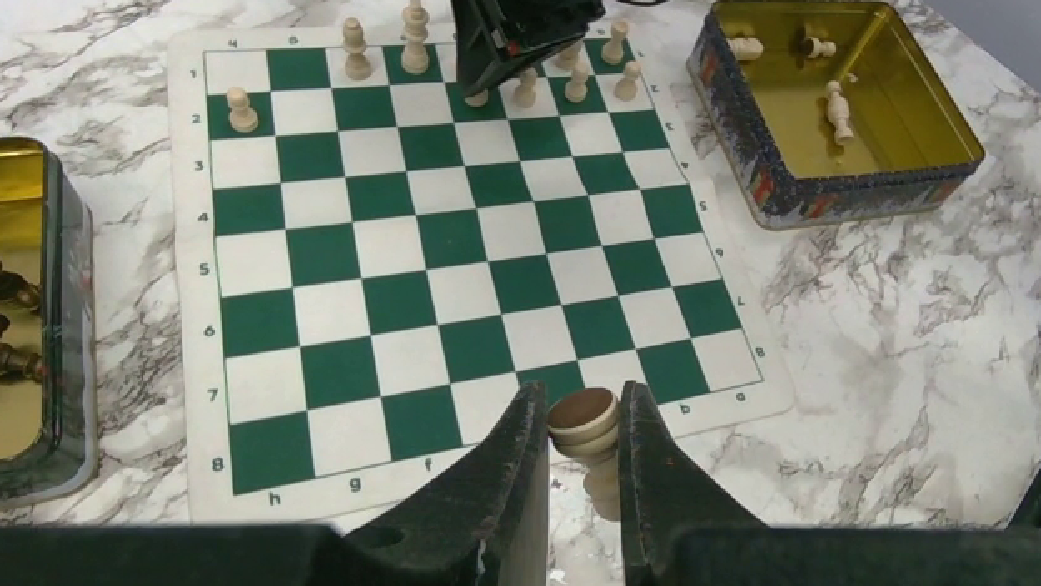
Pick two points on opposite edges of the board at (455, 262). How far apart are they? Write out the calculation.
Physical size ≈ 32.8 cm
Endpoints: (178, 280), (725, 245)
Apparent size = √((725 - 178)² + (280 - 245)²) = 548 px
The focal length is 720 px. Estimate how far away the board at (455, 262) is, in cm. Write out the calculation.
Depth = focal length · physical size / apparent size = 720 · 32.8 / 548 = 43.1 cm
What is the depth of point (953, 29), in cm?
68.6
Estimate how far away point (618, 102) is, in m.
0.530
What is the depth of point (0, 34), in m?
0.437
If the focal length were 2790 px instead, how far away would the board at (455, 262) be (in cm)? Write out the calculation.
Depth = focal length · physical size / apparent size = 2790 · 32.8 / 548 = 167.0 cm
